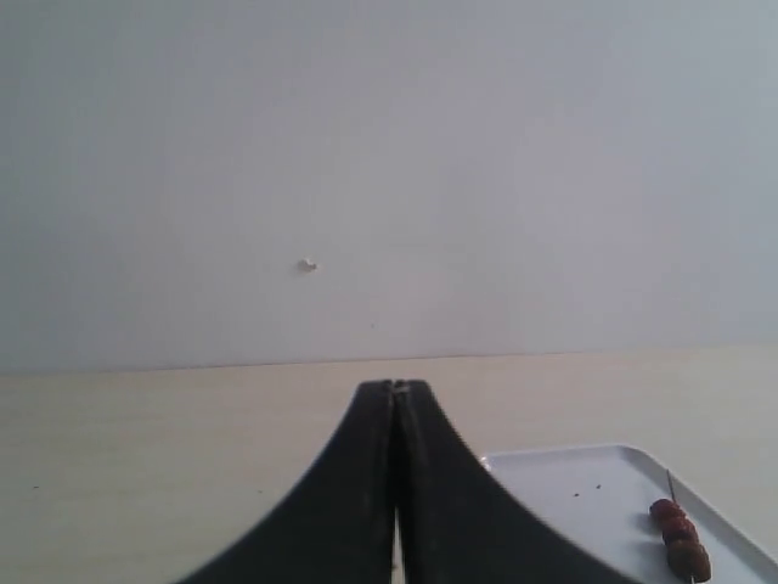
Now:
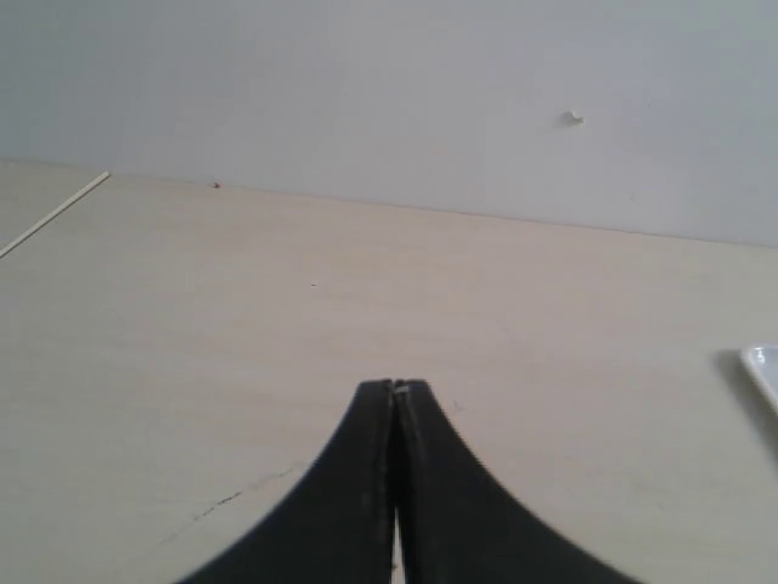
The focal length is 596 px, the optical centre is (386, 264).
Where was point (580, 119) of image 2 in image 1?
[314, 266]
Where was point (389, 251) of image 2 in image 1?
[130, 426]
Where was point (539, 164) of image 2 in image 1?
[281, 311]
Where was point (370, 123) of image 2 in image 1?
[98, 291]
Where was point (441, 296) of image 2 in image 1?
[189, 468]
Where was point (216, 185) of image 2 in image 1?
out of view
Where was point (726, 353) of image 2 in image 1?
hidden
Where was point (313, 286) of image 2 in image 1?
[32, 489]
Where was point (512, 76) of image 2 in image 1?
[242, 234]
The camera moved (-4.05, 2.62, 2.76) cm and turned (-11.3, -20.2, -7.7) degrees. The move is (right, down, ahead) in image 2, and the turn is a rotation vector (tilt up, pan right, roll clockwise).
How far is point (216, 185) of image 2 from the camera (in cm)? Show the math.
Match in image 1: out of view, so can't triangulate
Estimated depth ~ 70.6 cm
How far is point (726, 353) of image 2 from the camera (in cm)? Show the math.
Match in image 1: hidden, so can't triangulate
Estimated depth ~ 49.5 cm
